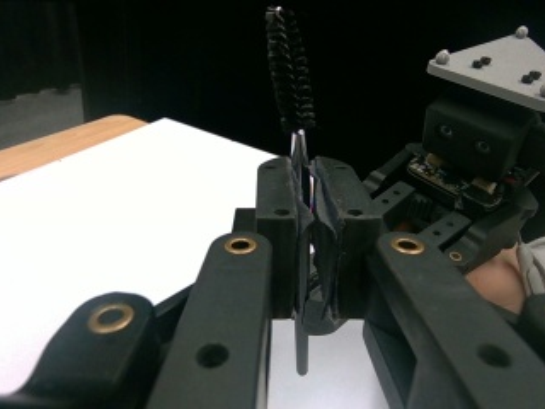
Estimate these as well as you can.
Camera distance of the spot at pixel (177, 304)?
Looks like 7.4 centimeters.
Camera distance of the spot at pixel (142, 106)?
Looks like 137.7 centimeters.
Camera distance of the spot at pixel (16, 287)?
Looks like 28.0 centimeters.
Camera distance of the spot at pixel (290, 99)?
Looks like 11.7 centimeters.
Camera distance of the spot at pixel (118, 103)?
Looks like 138.7 centimeters.
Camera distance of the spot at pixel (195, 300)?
Looks like 6.1 centimeters.
